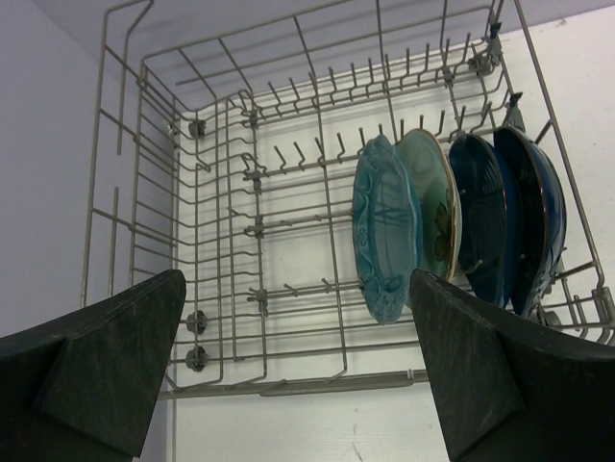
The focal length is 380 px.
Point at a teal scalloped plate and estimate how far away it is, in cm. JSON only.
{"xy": [384, 226], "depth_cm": 47.3}
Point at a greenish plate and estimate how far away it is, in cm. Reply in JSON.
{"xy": [437, 213], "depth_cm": 38.1}
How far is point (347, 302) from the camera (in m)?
0.524
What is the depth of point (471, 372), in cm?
9.3
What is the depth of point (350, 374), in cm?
49.9
